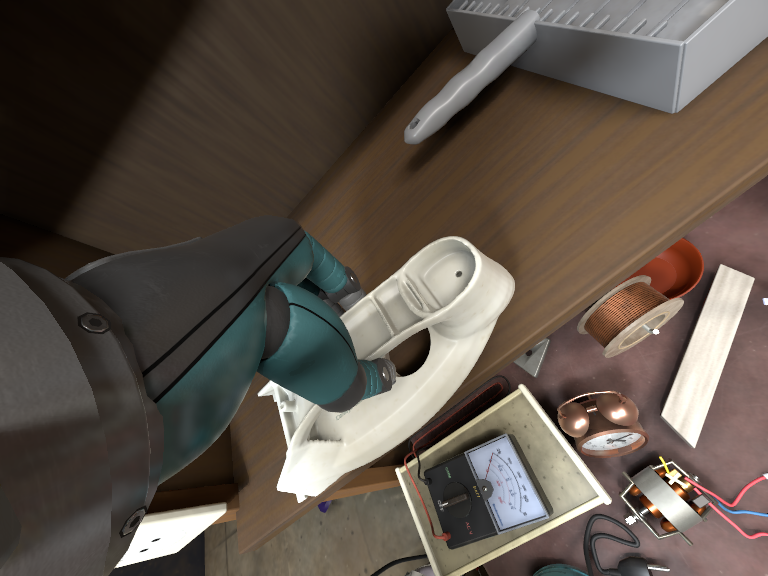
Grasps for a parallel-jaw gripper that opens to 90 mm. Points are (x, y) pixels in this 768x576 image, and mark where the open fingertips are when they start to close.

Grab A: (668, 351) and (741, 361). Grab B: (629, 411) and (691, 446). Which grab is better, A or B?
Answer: A

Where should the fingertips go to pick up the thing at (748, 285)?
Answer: [[673, 345], [737, 363]]

